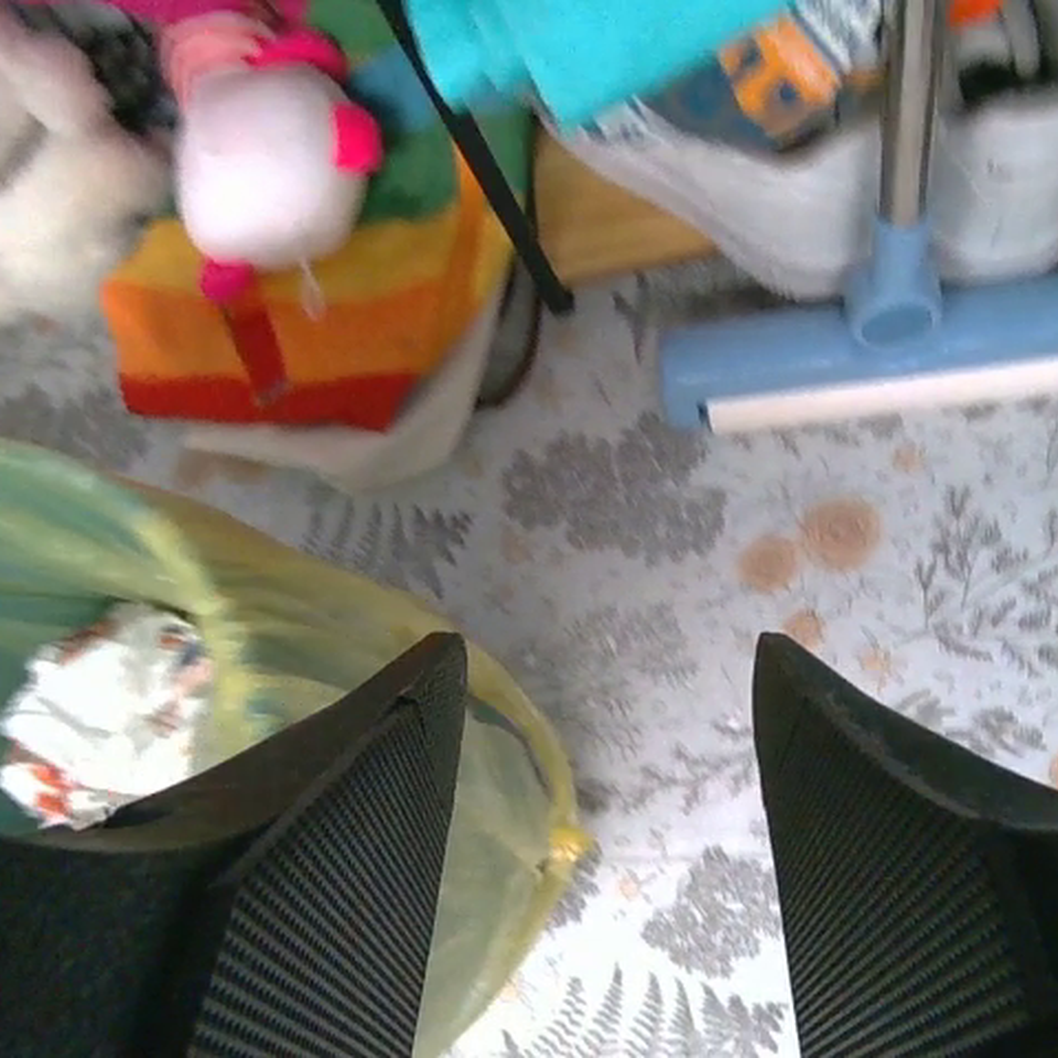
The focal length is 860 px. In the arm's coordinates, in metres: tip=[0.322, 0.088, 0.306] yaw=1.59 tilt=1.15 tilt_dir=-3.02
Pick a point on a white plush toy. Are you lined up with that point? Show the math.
White plush toy: pixel (276, 148)
Where the gripper would land if lowered vertically: (752, 726)
Gap right in the image: about -0.223 m
Gap up in the image: about 0.300 m
Image right, in the arm's axes = (cos(yaw), sin(yaw)) = (cos(1.59), sin(1.59)) = (-0.019, 1.000)
Image up, in the arm's axes = (-sin(yaw), cos(yaw)) = (-1.000, -0.019)
Move = gap right * image right + gap up * image up = -0.223 * (-0.019, 1.000) + 0.300 * (-1.000, -0.019) = (-0.296, -0.229) m
New position = tip + move = (0.322, 0.088) + (-0.296, -0.229) = (0.026, -0.141) m
Length of the move = sqrt((-0.296)^2 + (-0.229)^2) = 0.374 m
Lined up (within 0.02 m)? 0.374 >= 0.02, so no
